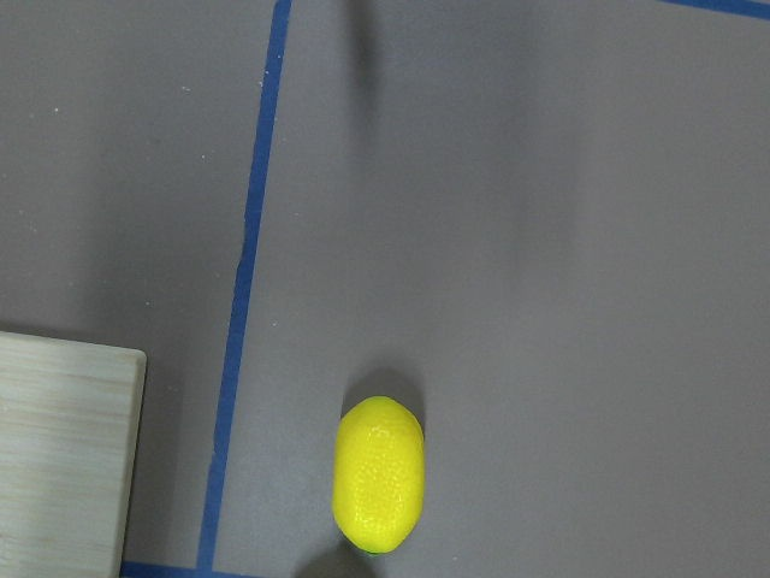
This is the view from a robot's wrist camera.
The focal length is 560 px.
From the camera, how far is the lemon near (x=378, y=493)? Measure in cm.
29.8
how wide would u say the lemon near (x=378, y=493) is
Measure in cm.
4.9
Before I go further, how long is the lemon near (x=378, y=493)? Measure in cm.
8.3
